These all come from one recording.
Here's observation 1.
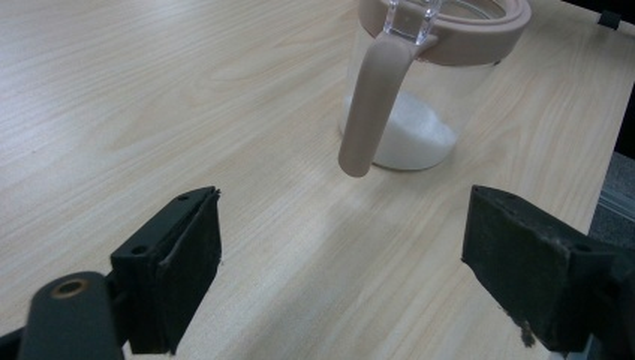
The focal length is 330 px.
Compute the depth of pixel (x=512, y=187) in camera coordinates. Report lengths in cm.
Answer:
20.5 centimetres.
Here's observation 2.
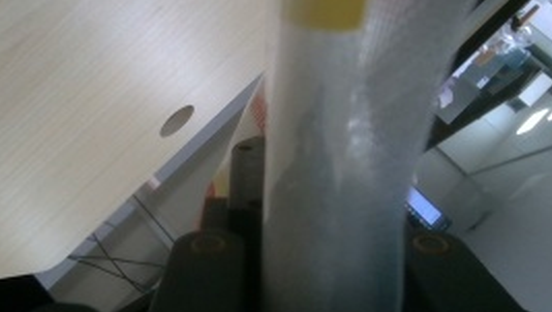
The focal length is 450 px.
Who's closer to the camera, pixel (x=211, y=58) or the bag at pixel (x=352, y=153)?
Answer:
The bag at pixel (x=352, y=153).
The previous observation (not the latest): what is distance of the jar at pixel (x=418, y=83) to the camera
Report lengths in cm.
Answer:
15.7 centimetres.
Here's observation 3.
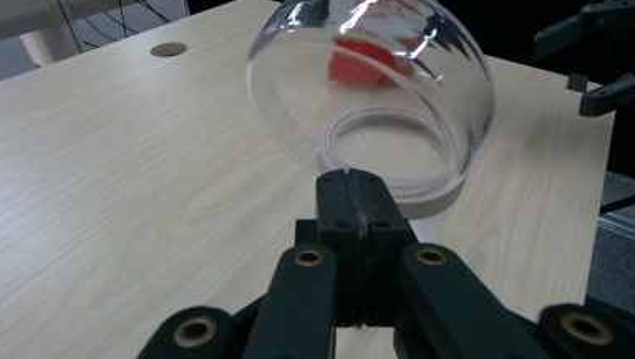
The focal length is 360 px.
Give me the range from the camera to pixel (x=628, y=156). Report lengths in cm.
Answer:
100.8 centimetres.
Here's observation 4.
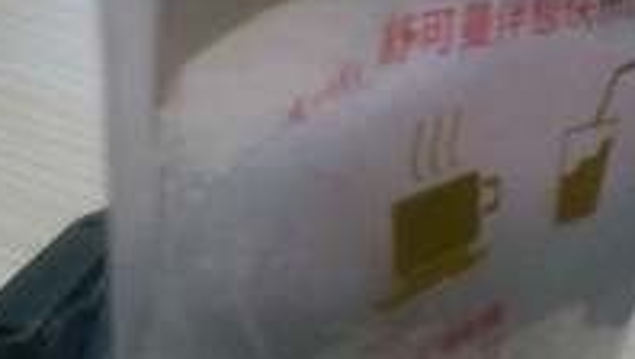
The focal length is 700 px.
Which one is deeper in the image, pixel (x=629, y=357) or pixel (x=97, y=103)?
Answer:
Pixel (x=97, y=103).
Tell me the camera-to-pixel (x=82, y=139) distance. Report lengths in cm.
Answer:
28.3 centimetres.
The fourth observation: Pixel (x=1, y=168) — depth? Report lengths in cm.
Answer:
26.2 centimetres.
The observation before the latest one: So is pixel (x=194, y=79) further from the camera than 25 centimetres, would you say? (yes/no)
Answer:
Yes.
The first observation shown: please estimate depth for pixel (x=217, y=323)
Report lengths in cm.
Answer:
13.9 centimetres.
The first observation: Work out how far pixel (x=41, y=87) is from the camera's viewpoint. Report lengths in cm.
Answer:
21.9 centimetres.
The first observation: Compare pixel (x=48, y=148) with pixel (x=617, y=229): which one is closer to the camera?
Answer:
Pixel (x=48, y=148).
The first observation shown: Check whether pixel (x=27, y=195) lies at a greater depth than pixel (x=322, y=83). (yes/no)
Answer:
No.
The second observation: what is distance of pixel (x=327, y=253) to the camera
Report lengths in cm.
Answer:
7.1 centimetres.
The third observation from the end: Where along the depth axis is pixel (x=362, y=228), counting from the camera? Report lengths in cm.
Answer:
7.1 centimetres.
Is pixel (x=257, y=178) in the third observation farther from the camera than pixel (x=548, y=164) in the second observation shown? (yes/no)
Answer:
No.
